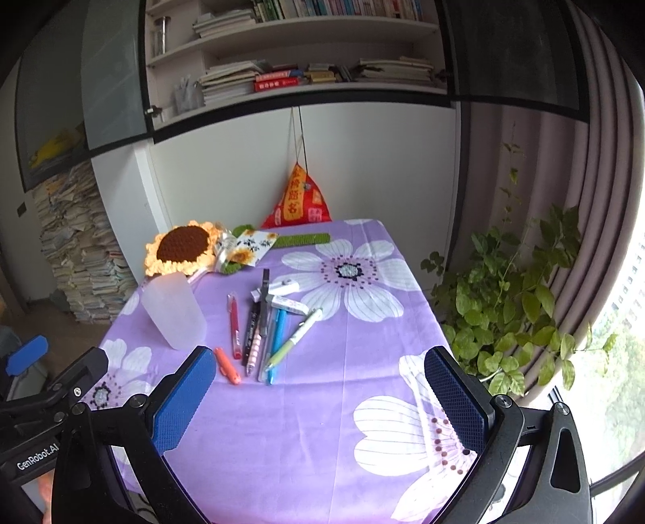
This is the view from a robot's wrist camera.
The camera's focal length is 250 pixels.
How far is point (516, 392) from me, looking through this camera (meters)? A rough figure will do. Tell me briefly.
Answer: 0.34 m or so.
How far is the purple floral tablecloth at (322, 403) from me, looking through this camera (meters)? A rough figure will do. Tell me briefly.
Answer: 0.25 m or so.
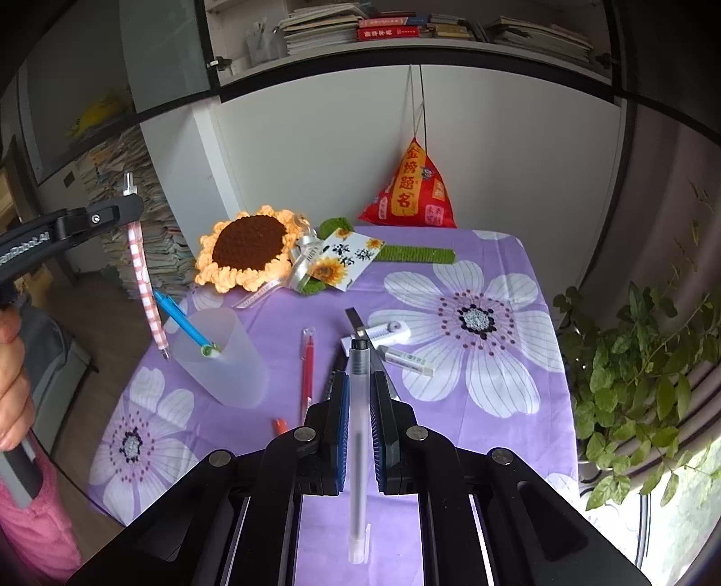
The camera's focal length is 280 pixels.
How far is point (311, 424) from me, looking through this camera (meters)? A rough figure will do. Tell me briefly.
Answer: 0.09 m or so.
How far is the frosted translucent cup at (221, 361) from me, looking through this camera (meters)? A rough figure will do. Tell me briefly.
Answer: 0.22 m or so.
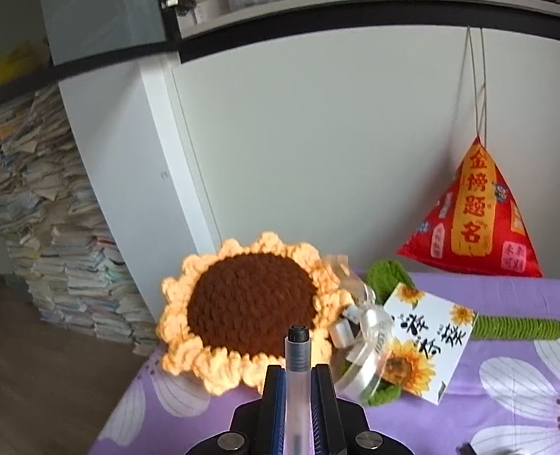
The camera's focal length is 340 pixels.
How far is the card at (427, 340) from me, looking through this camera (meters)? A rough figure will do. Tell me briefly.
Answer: 0.27 m or so.
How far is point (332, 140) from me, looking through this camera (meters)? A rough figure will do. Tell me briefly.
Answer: 0.55 m or so.
